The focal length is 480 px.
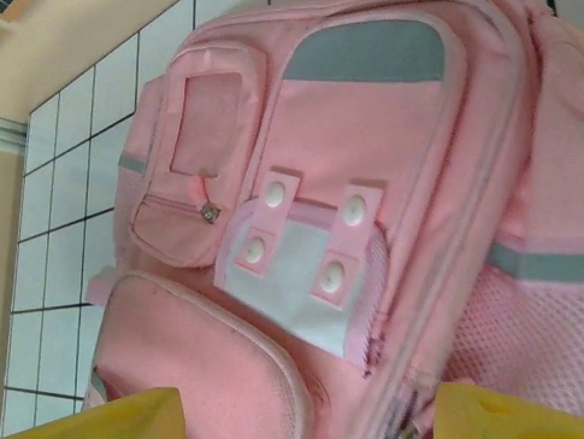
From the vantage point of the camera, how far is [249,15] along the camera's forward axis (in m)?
0.333

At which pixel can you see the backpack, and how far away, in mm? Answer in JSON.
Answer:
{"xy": [393, 158], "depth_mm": 221}

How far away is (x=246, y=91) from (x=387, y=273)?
17.0cm

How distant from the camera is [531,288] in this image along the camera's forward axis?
0.175 metres

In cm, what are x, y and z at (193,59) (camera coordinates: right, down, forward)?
(-7.4, -11.9, 35.9)

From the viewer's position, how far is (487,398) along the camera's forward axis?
80 millimetres

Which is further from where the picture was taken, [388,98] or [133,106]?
[133,106]

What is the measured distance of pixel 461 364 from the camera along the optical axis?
197 millimetres

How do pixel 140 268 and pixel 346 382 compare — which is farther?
pixel 140 268

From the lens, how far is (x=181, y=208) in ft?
1.144

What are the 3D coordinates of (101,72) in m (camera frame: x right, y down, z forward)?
(-0.232, -0.178, 0.585)

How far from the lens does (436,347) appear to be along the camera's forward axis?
7.45 inches

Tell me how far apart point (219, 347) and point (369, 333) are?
0.095 m

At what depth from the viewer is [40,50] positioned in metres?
0.572

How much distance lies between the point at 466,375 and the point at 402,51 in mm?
151

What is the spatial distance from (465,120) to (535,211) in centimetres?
5.0

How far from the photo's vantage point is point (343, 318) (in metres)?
0.214

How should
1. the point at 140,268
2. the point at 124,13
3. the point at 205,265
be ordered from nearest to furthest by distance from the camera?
the point at 205,265 → the point at 140,268 → the point at 124,13
